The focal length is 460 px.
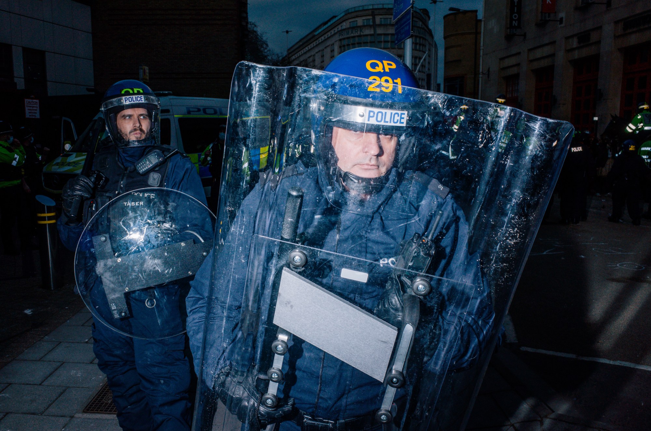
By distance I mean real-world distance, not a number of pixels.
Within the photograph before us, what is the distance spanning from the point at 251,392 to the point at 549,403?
9.78 ft

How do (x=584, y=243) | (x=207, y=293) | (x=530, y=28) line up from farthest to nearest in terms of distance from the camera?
(x=530, y=28)
(x=584, y=243)
(x=207, y=293)

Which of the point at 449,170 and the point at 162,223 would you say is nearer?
the point at 449,170

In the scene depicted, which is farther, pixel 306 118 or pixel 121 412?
pixel 121 412

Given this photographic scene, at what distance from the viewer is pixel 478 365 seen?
46.6 inches

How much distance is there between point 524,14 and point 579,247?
2211 cm

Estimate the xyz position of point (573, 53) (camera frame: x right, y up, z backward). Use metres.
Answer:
(11.70, 7.66, -21.84)

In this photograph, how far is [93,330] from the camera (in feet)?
8.27

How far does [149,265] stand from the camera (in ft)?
7.06

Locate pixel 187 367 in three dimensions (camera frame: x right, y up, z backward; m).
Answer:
(-0.71, -0.78, -2.38)

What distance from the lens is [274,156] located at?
3.65 feet

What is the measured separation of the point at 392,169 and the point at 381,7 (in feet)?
234

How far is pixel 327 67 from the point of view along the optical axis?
1.65 metres

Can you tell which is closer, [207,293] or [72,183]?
[207,293]

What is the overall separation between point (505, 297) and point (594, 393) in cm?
309

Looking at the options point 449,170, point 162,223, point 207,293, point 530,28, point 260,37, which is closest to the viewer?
point 449,170

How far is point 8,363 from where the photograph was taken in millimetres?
3805

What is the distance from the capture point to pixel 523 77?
26.1 metres

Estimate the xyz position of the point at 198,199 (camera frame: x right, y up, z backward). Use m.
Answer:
(-0.69, 0.09, -2.53)

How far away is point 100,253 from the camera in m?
2.16

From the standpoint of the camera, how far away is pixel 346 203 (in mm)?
1107

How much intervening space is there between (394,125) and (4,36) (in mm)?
20135

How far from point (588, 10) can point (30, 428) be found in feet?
79.1
